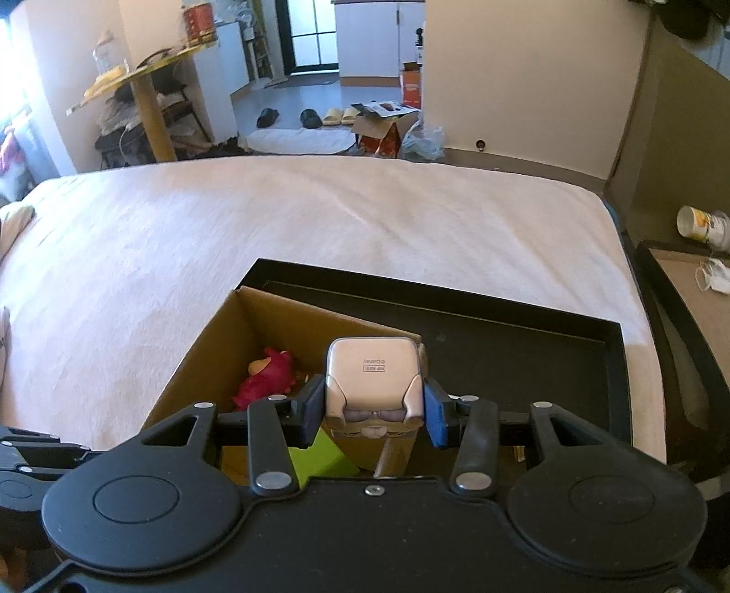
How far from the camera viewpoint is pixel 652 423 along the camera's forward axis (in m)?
0.234

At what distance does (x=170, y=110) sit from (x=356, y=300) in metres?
1.533

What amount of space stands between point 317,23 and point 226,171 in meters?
2.812

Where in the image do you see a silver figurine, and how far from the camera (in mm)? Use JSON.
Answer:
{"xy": [373, 381], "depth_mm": 131}

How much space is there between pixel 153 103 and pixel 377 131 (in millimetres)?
927

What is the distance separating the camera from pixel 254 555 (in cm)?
3.7

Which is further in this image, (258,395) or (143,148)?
(143,148)

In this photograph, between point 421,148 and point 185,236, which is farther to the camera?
point 421,148

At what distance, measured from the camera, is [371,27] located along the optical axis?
188.6 centimetres

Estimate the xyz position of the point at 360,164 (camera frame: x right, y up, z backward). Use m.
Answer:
(-0.027, 0.233, -0.553)

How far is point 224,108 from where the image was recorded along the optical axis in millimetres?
1553

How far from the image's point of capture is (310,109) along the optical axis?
176.1 cm

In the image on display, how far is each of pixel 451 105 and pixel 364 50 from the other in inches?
55.04

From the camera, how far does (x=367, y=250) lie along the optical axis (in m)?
0.418

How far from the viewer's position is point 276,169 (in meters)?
0.565

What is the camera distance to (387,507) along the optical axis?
0.164 ft

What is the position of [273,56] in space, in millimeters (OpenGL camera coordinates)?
(-974, 2295, -2492)

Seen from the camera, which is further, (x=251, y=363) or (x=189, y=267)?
(x=189, y=267)
